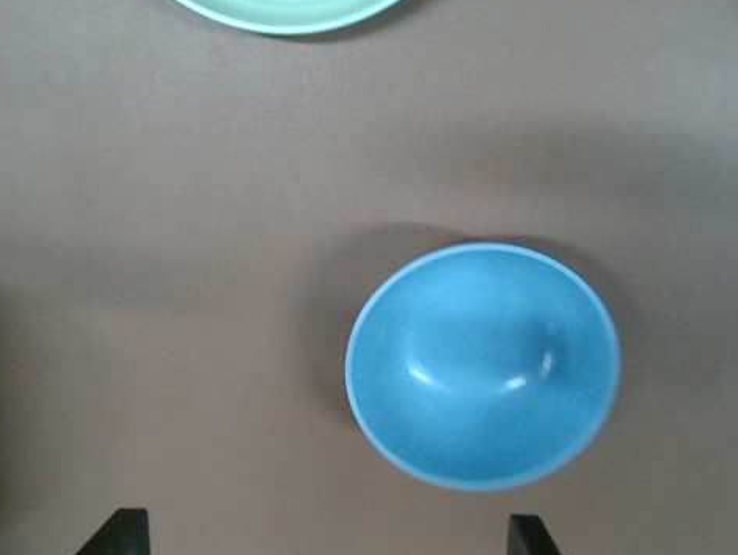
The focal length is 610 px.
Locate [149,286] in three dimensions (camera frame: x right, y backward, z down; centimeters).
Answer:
(-12.9, -35.8, 0.6)

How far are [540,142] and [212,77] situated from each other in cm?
17.4

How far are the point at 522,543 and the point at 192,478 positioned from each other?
0.313 metres

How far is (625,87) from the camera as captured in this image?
0.310m

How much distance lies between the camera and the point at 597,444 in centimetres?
37.1

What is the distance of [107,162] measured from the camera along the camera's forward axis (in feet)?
1.108

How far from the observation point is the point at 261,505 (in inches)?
15.71

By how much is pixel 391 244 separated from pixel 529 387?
115mm

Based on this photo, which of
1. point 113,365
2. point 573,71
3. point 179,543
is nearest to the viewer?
point 573,71

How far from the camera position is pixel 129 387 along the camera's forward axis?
0.379 meters

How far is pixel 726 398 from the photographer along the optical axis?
355mm

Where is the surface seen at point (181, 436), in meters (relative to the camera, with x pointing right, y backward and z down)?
(-0.121, -0.387, 0.103)

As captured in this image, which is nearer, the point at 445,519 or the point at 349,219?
the point at 349,219

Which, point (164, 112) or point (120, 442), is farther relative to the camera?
point (120, 442)

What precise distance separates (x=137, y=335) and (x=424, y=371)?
0.575ft

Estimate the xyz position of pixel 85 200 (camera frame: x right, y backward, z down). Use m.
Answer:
(-0.160, -0.345, -0.043)

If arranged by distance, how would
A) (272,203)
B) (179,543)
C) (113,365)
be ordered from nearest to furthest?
1. (272,203)
2. (113,365)
3. (179,543)

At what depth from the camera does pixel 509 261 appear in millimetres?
324

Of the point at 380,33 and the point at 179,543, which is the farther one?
the point at 179,543

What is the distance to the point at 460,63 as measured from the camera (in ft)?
1.025

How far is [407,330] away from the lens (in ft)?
1.140

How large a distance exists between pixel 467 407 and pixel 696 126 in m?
0.193

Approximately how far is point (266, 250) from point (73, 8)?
0.156m
